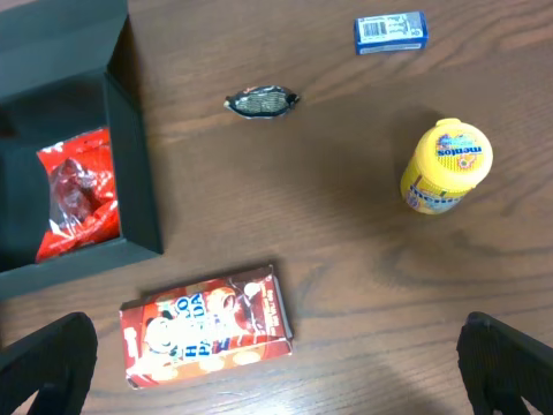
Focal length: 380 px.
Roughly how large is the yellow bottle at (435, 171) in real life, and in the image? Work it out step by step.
Physical span ≈ 9.1 cm
Edges: (406, 199), (481, 131)
Apparent span = sqrt((481 - 406)^2 + (199 - 131)^2) = 101 px
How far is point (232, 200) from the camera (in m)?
0.399
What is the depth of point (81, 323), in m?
0.087
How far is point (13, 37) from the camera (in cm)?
51.4
